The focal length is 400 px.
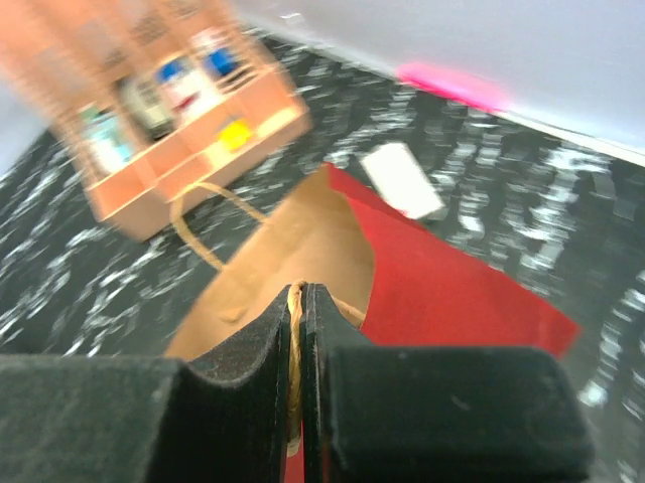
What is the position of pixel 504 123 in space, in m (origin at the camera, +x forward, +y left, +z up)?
(0.571, -0.263, 0.177)

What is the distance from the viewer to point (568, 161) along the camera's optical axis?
1.743 ft

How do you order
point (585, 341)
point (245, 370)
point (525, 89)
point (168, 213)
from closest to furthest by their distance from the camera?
point (245, 370) < point (585, 341) < point (525, 89) < point (168, 213)

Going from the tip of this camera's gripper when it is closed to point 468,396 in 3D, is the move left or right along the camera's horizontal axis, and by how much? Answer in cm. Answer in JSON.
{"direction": "right", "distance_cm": 2.0}

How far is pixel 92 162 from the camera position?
0.633 metres

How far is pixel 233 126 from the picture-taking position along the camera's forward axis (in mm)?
601

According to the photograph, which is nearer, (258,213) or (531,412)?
(531,412)

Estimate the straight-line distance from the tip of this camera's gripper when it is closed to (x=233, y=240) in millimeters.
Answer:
460

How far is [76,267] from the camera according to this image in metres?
0.633

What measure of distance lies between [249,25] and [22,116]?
46.8cm

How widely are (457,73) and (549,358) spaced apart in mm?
635

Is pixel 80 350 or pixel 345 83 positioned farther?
pixel 345 83

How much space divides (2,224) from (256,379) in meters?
0.846

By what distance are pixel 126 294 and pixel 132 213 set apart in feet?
0.414

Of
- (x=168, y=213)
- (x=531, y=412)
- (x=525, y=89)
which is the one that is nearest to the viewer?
(x=531, y=412)

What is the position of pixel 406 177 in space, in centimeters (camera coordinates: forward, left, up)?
(53.2, -11.2, 9.1)

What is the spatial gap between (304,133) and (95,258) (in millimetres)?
391

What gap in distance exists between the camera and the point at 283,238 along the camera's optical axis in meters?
0.569

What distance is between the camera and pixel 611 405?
42.4cm

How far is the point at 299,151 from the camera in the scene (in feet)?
2.049

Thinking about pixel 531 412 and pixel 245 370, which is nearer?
pixel 531 412

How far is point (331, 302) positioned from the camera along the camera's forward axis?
12.5 cm

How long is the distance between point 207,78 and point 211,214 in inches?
9.19

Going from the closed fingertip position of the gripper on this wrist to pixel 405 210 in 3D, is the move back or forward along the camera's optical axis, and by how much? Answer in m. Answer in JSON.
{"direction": "forward", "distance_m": 0.368}

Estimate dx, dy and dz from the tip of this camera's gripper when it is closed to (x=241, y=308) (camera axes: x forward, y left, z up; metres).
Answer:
(0.392, 0.104, -0.070)

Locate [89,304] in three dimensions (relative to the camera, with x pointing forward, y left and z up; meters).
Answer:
(0.603, 0.359, -0.091)

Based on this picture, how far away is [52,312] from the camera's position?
0.611m
